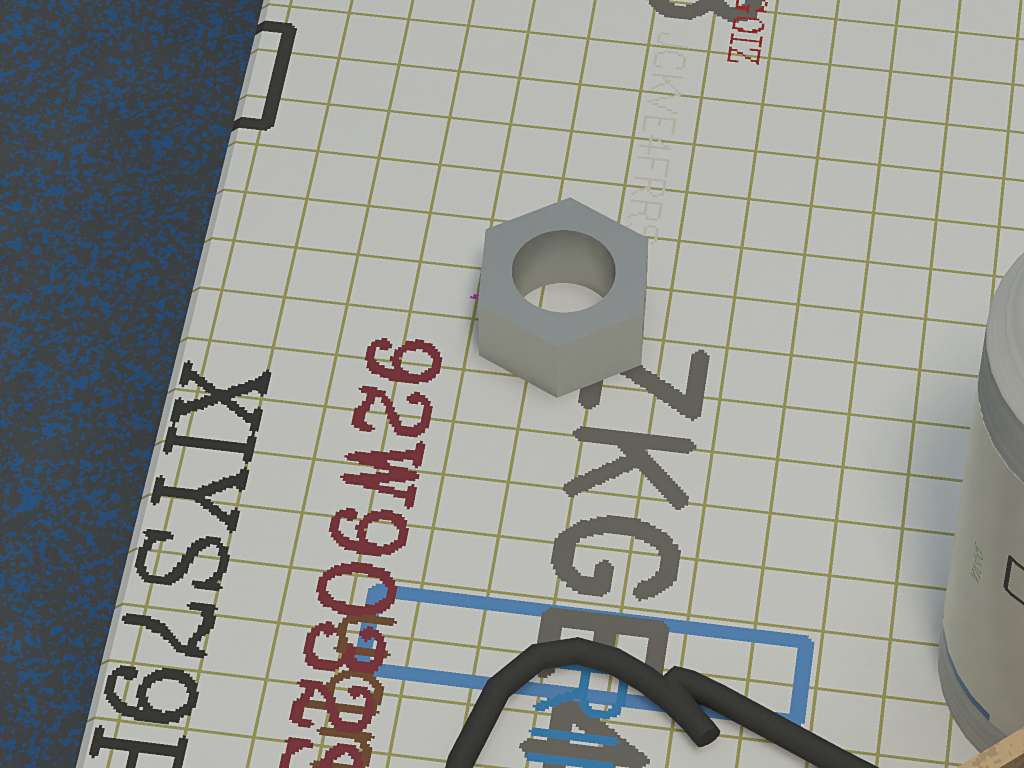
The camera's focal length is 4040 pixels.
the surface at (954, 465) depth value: 0.937m
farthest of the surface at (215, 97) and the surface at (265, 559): The surface at (215, 97)
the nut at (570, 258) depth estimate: 0.961m
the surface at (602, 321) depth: 0.936m
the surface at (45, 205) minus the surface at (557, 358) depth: 1.142m
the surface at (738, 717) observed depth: 0.891m
